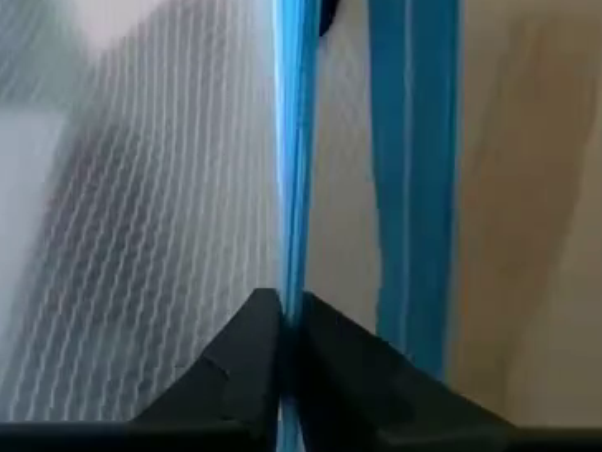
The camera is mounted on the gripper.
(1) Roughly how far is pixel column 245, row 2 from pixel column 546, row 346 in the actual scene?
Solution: Roughly 13 cm.
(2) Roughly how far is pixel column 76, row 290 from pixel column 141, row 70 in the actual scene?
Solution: Roughly 7 cm.
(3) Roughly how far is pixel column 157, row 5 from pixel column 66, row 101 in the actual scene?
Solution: Roughly 4 cm.
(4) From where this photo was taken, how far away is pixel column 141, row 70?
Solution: I'd say 15 cm.
